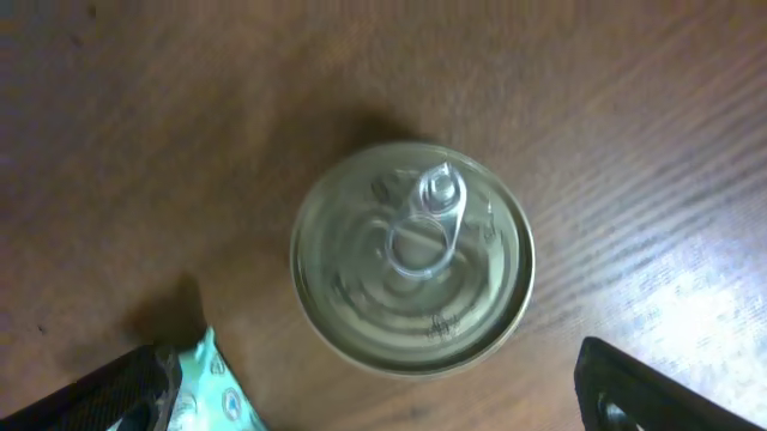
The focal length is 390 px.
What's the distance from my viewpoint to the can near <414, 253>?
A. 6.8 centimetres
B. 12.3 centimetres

B

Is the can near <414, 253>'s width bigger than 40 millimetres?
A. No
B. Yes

B

